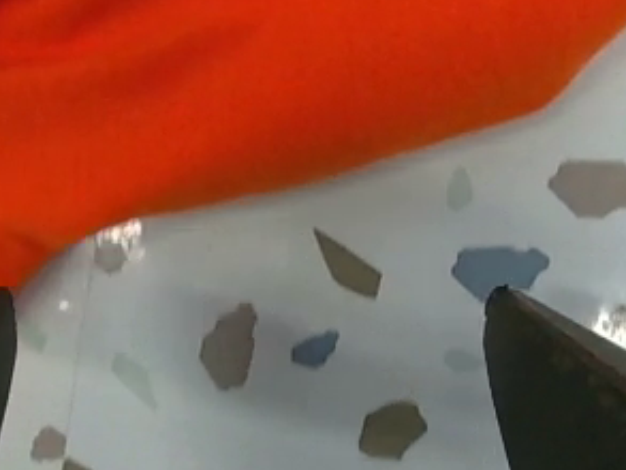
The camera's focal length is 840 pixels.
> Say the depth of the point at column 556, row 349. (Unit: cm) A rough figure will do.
~12 cm
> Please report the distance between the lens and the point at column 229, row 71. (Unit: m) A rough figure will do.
~0.17 m
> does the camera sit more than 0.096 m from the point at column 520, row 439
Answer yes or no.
Yes
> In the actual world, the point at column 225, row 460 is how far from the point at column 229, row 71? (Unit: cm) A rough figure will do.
~9 cm
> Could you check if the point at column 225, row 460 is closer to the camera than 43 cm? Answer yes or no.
Yes
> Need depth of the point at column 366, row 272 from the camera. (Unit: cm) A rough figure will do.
~18 cm
